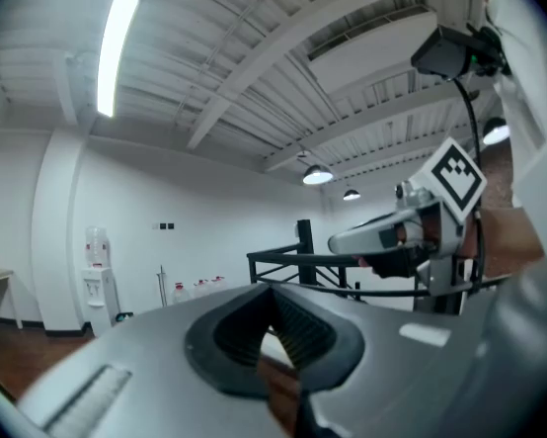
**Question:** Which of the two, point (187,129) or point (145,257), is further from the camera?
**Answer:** point (187,129)

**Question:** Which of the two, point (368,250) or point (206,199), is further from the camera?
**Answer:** point (206,199)

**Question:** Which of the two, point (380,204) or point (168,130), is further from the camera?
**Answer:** point (380,204)

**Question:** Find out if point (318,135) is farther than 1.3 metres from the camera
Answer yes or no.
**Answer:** yes

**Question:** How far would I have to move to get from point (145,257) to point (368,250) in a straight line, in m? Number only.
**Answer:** 2.16

